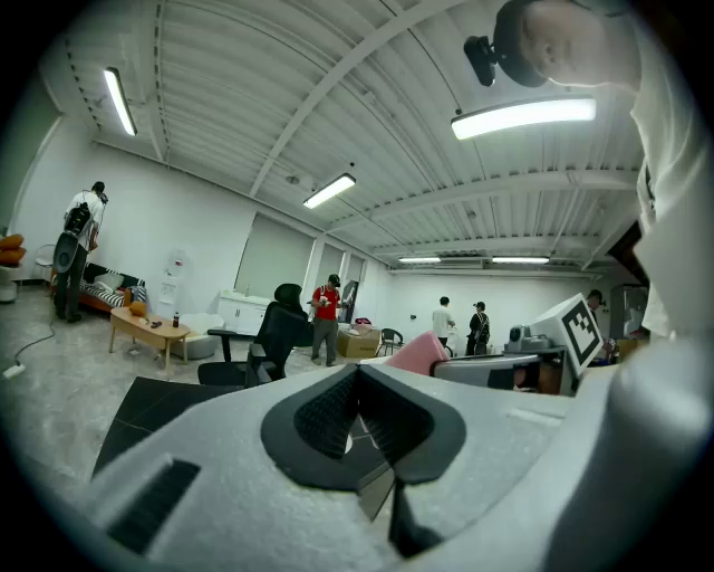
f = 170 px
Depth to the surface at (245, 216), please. 291.7 centimeters.
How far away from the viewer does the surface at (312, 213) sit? 375.3 centimeters.
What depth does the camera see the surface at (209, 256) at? 245.5 centimeters.
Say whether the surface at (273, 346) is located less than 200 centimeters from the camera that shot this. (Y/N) Y.
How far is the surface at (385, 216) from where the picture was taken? 289.0 centimeters.
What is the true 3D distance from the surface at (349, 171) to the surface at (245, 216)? 227.1 centimeters.
